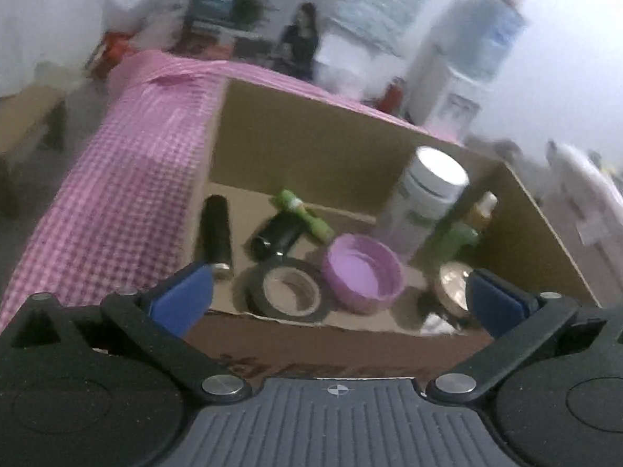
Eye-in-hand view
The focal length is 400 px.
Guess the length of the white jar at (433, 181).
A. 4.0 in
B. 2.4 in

A

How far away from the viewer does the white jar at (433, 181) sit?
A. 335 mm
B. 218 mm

A

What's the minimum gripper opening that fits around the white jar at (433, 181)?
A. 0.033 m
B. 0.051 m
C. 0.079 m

B

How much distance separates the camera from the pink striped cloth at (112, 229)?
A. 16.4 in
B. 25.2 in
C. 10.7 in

C

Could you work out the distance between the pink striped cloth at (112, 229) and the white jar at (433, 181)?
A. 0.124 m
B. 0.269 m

B

